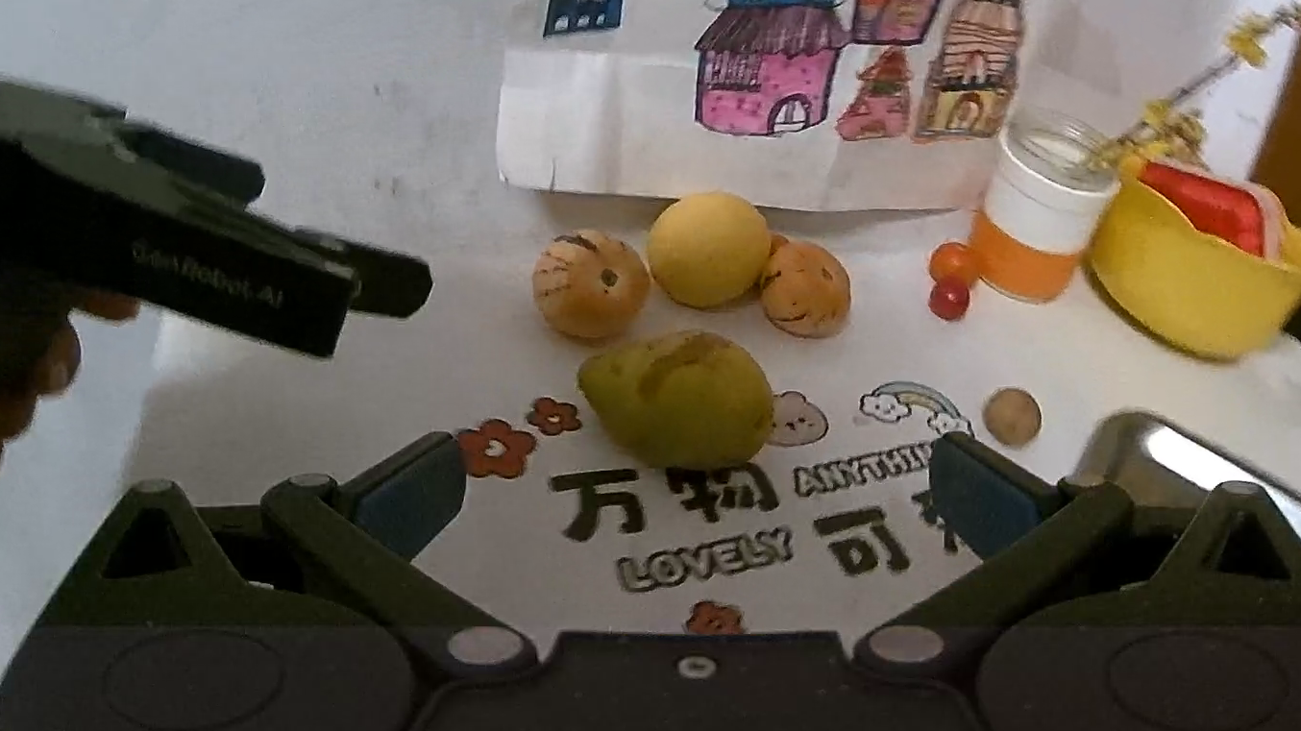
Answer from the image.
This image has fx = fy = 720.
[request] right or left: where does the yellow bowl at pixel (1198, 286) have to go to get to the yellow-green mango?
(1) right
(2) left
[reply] 2
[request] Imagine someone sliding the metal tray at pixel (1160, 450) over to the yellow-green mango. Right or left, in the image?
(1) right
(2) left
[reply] 2
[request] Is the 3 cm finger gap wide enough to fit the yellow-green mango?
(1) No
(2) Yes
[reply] 1
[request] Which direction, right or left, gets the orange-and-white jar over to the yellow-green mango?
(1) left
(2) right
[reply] 1
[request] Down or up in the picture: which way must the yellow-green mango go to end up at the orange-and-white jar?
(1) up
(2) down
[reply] 1
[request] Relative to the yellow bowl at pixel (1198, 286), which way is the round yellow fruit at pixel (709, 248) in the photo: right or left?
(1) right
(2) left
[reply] 2
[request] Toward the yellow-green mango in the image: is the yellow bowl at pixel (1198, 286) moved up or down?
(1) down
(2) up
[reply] 1
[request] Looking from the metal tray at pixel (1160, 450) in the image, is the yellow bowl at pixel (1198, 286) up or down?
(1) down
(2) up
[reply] 2
